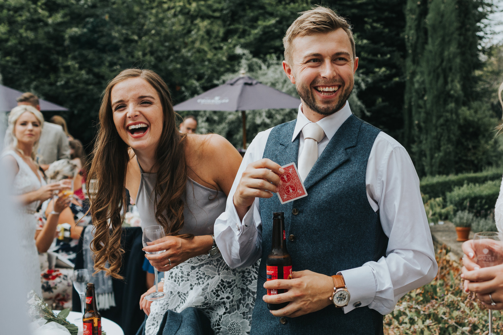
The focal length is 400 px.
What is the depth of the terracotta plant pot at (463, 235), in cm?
466.8
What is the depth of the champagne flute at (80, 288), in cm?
222.9
